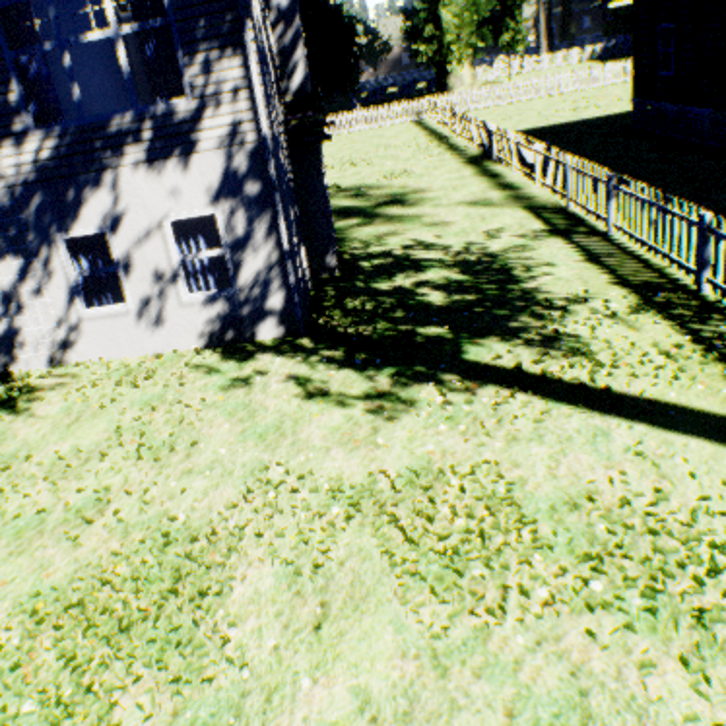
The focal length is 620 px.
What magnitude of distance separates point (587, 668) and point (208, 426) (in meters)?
5.46

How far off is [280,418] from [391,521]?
268 centimetres

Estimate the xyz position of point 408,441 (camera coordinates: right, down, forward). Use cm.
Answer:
(50, 93, 800)

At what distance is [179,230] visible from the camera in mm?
10566

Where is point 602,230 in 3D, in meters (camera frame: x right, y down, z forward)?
(5.10, -2.97, 14.30)

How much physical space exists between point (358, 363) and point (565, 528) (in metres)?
4.36

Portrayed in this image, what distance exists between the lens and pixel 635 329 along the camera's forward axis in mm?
9981

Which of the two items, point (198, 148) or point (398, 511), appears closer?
point (398, 511)

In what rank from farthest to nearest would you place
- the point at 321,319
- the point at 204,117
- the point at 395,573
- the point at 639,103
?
1. the point at 639,103
2. the point at 321,319
3. the point at 204,117
4. the point at 395,573

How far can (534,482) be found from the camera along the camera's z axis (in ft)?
23.4

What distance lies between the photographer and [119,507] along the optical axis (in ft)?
24.2

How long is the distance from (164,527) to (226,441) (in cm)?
167

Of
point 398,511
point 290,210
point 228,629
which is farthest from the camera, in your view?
point 290,210

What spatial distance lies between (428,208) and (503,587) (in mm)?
13895

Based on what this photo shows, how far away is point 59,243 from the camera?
33.5ft

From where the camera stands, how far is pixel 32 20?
8901mm

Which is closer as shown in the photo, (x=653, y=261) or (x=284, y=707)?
(x=284, y=707)

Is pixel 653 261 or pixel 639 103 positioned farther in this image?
pixel 639 103

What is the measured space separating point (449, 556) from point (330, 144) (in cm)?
3198

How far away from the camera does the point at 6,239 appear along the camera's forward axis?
10181 mm

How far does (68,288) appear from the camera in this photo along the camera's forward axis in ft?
35.0

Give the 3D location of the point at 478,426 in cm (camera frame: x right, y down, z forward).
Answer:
(136, 74, 815)

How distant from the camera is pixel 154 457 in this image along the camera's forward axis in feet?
27.1
